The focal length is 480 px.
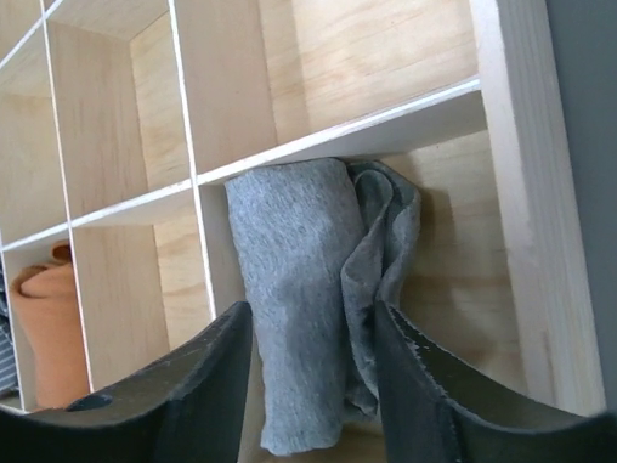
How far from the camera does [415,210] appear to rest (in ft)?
0.515

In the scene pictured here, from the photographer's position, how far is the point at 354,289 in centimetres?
14.5

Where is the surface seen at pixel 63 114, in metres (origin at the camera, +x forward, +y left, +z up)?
(0.252, 0.127, 0.060)

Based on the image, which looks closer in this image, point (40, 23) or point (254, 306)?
point (254, 306)

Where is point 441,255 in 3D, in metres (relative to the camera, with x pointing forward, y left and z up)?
(0.162, -0.046, -0.008)

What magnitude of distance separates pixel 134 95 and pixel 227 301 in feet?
0.548

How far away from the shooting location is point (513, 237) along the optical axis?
4.00 inches

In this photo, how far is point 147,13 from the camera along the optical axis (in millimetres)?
258

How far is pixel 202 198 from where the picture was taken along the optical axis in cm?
17.4

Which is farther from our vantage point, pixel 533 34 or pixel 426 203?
pixel 426 203

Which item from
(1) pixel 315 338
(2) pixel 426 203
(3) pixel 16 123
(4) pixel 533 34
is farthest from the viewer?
(3) pixel 16 123

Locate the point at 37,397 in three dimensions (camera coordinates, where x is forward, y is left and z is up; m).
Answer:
(0.303, 0.173, -0.106)

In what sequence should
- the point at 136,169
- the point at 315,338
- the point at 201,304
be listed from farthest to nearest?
the point at 136,169, the point at 201,304, the point at 315,338

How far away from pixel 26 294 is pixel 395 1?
0.263 metres

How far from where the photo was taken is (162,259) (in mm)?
276

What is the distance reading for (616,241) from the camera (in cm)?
13.0

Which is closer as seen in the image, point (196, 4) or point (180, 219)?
point (196, 4)

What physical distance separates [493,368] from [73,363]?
0.241 meters

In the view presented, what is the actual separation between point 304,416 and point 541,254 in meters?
0.083

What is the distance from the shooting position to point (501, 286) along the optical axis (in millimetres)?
149

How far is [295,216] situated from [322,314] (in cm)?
3.2

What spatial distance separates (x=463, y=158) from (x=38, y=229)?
0.981 feet

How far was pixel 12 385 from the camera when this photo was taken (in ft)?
1.116
